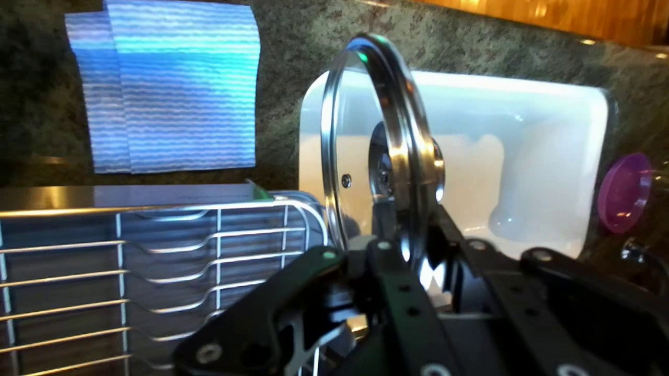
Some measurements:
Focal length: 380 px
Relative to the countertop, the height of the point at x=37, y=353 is 4.5 centimeters.
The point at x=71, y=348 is 4.4 centimeters above the countertop.
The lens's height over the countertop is 44.0 centimeters.
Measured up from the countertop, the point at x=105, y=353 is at 4.4 centimeters.
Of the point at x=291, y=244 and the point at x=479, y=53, the point at x=291, y=244 is higher.
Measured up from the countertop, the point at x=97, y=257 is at 4.3 centimeters.
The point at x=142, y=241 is 3.9 centimeters above the countertop.
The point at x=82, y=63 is 1.6 centimeters above the countertop.
